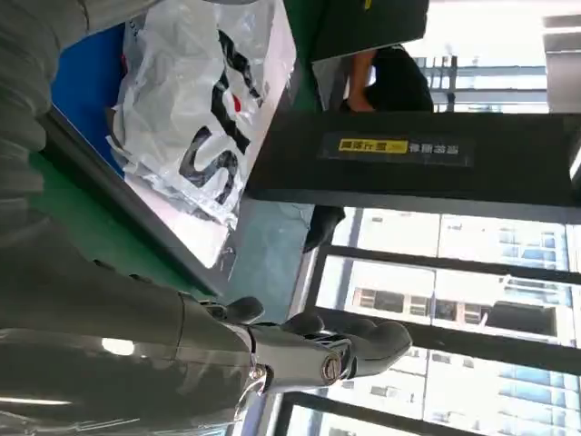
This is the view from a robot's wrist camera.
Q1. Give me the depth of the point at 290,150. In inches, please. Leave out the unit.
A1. 20.0

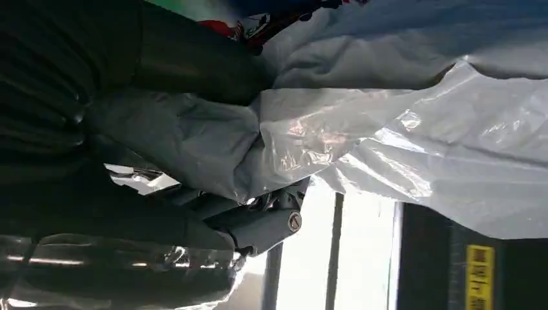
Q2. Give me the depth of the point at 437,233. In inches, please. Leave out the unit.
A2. 10.2

